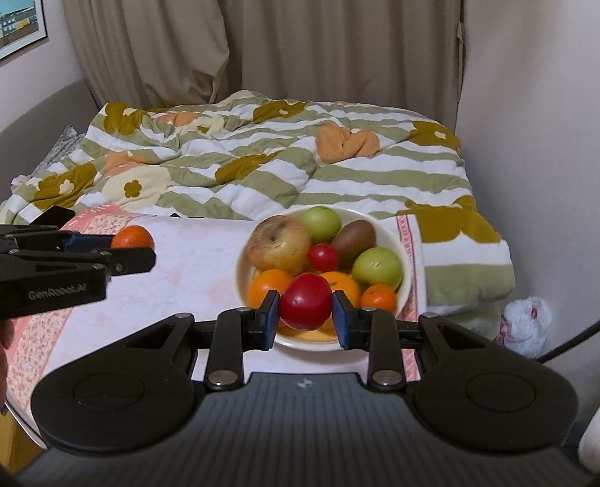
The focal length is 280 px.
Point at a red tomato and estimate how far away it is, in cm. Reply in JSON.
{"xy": [305, 305], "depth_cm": 13.2}
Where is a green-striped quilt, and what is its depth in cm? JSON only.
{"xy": [259, 136], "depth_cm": 97.7}
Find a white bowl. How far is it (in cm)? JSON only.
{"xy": [386, 239], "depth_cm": 33.7}
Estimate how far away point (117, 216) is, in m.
0.452
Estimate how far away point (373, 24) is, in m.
0.996
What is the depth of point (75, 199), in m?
0.846
